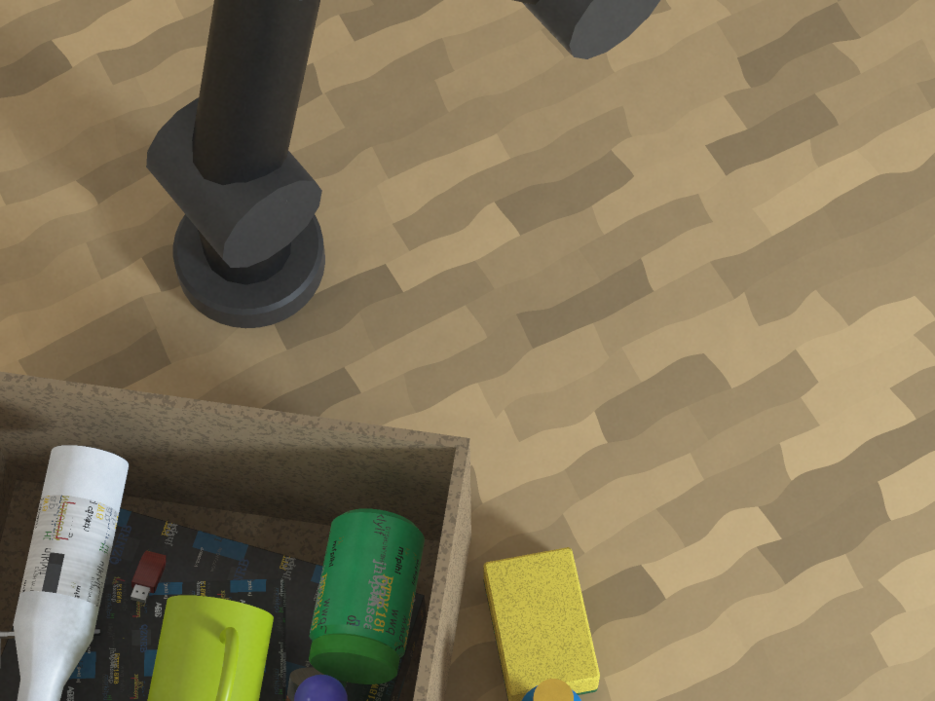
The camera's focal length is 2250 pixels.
Estimate the true distance between the surface at (637, 55) and the jar at (365, 596). Measure in feet.
=> roughly 2.2 ft
Hey, which is nearer the camera, the USB stick at (147, 575) or the surface at (637, 55)?
=> The USB stick at (147, 575) is nearer the lens.
Of the two, the jar at (365, 596) and the surface at (303, 121), which one is farther back?
=> Looks like the surface at (303, 121).
Could you estimate how far the sponge at (541, 622) is from the camera (feet)?
=> About 6.0 ft.
